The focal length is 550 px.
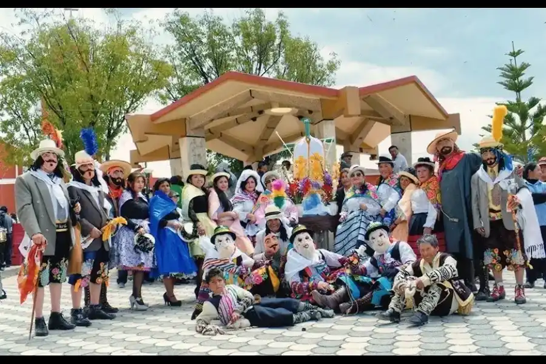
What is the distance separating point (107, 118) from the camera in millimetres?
20734

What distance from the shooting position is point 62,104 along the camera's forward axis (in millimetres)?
19609

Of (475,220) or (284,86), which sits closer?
(475,220)

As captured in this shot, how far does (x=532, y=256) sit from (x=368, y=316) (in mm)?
2072

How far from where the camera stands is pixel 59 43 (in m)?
20.2

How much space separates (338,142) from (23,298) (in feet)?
41.5

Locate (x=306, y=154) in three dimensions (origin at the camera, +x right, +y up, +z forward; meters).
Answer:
(0.55, 0.46, 9.25)

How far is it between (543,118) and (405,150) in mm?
22119

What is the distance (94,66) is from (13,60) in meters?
2.76

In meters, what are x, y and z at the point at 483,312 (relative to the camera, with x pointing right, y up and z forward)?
(2.20, -1.36, 5.79)

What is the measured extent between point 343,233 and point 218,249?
2141 millimetres

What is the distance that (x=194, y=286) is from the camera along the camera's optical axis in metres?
9.50

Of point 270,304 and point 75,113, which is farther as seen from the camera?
point 75,113

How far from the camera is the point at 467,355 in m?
4.12

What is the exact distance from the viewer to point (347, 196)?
7.91 metres

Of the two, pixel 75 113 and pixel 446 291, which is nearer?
pixel 446 291

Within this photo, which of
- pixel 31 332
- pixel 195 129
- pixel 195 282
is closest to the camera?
pixel 31 332

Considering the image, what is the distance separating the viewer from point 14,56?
64.8 feet

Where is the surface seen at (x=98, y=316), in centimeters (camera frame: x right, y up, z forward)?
(-203, -157, 646)

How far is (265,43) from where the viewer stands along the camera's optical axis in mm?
29375

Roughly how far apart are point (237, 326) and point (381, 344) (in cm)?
150

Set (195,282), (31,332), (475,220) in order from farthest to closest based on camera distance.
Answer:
(195,282) → (475,220) → (31,332)

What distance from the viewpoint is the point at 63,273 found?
577cm
